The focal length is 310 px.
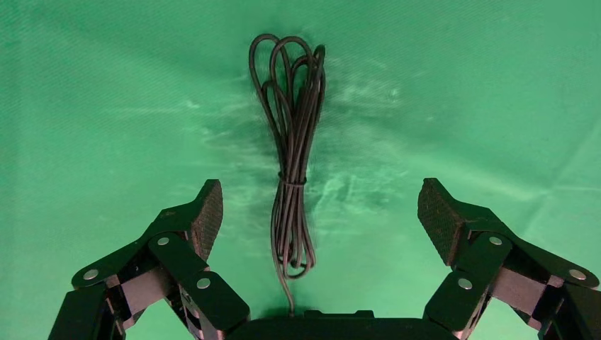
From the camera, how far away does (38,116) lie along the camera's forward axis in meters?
0.17

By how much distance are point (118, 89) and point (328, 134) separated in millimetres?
122

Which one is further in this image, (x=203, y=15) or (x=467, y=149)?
(x=467, y=149)

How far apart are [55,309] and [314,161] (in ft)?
0.66

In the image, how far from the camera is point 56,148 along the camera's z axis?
0.571ft

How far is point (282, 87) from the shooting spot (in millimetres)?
179

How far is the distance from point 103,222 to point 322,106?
154mm

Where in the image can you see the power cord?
(292, 156)

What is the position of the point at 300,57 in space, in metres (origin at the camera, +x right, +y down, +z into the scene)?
(-0.001, -0.065, 0.172)

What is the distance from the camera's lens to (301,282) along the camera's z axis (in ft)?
0.76

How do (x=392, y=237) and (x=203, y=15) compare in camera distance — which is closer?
(x=203, y=15)

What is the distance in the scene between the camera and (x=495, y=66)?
0.636ft

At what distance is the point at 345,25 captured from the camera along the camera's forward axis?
173mm

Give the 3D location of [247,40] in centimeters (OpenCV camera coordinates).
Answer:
(-3.0, -7.3, 16.9)

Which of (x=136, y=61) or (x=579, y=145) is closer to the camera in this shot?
(x=136, y=61)

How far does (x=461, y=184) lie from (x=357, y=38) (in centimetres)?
12.7

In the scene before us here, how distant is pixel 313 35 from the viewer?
0.17 metres

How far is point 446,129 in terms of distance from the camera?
20.4cm
